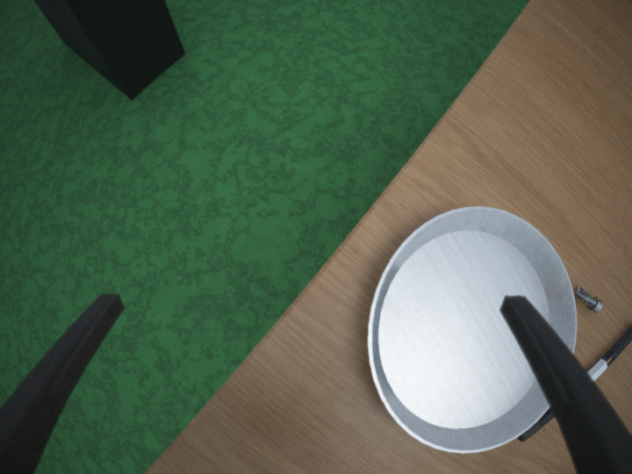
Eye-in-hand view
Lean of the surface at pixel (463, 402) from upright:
90°
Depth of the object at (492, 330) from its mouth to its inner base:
1.5 centimeters
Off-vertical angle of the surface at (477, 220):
25°
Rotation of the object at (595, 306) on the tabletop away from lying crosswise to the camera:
31°
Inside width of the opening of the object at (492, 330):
11.6 centimeters
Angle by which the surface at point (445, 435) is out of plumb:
25°
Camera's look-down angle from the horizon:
76°
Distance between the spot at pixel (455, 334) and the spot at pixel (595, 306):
10.4 centimeters
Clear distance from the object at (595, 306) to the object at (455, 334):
2.0 centimeters
